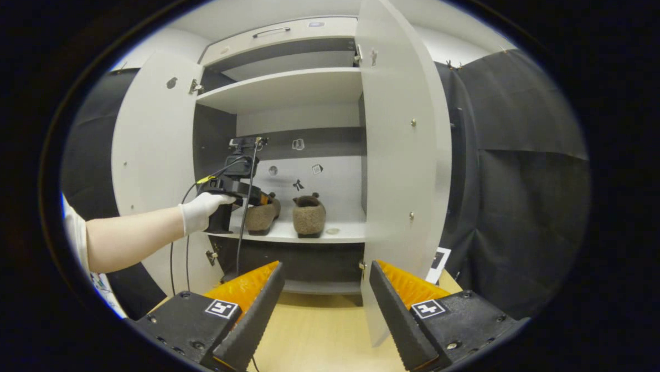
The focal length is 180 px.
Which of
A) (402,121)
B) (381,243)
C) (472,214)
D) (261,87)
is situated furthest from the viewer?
(472,214)

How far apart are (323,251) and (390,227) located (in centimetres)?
48.0

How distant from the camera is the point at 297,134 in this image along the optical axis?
63.1 cm

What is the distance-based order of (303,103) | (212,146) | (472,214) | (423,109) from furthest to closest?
(472,214)
(303,103)
(212,146)
(423,109)

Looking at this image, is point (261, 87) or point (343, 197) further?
point (343, 197)

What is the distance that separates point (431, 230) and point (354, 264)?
496 millimetres

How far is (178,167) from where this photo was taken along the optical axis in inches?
12.55

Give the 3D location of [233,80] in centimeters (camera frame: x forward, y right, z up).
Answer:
(52.2, -38.8, 50.5)

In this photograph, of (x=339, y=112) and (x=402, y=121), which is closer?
(x=402, y=121)

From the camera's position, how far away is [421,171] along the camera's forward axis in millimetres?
137

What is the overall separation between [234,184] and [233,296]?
28.3cm

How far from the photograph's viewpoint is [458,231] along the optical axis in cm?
88.9

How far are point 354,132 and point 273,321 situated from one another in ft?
2.570

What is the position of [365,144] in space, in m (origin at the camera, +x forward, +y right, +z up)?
(0.515, 0.106, 0.143)

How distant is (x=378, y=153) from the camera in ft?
0.910

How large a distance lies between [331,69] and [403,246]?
428 millimetres

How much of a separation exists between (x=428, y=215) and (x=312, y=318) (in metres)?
0.534

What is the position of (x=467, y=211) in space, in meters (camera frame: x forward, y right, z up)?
(0.856, 0.864, -0.165)

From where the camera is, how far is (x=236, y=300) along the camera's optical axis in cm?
7.3

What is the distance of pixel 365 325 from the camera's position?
36.2 cm

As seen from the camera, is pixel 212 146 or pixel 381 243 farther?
pixel 212 146

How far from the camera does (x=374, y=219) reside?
0.314m

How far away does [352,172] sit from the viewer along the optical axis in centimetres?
65.0
